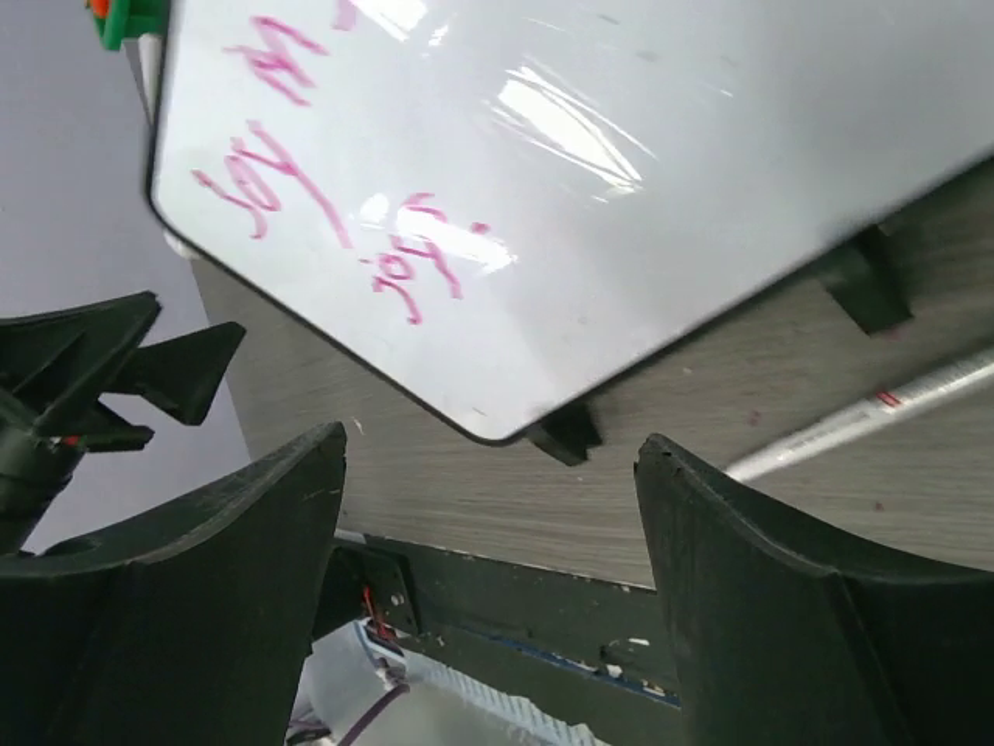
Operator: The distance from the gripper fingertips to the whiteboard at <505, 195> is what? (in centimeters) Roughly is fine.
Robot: 9
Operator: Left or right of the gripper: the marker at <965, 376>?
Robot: right
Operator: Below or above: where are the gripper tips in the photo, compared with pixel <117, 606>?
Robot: above
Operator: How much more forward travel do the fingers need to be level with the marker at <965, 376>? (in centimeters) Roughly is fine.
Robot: 3
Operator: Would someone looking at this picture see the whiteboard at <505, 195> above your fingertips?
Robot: yes
